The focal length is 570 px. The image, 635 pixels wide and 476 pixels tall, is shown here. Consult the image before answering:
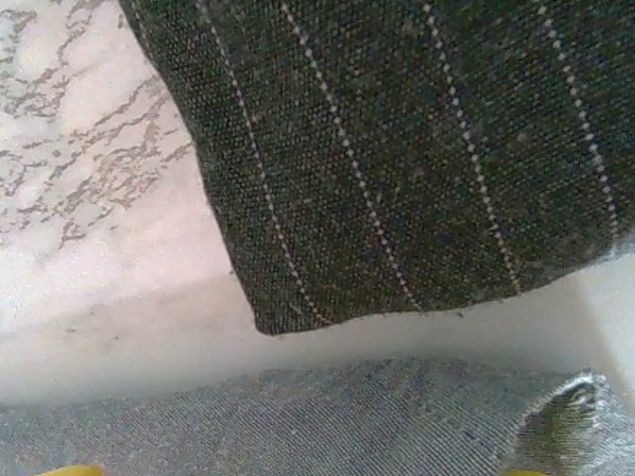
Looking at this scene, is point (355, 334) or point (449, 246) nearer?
point (449, 246)

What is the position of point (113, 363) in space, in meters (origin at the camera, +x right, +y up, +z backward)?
(-0.047, -0.029, -0.127)

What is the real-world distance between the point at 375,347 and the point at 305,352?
0.014 metres

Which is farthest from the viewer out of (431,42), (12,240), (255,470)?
(12,240)

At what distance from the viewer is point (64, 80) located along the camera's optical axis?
4.12 inches

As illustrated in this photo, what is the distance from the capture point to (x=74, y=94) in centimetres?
10.5

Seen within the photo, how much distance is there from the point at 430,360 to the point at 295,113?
0.196 ft

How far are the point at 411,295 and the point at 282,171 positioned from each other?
0.021 meters

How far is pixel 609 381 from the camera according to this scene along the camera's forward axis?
9.8 cm

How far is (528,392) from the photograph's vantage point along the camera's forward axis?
0.287ft

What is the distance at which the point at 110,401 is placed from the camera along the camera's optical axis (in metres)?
0.129

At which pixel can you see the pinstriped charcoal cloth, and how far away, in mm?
(441, 115), 58 mm

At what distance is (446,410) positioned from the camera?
0.296 feet

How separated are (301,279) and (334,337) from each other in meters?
0.041

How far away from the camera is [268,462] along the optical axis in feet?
0.329

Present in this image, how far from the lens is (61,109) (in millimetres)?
107

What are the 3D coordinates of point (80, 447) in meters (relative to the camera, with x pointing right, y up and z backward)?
(-0.053, -0.047, -0.122)

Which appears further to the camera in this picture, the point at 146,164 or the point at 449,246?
the point at 146,164
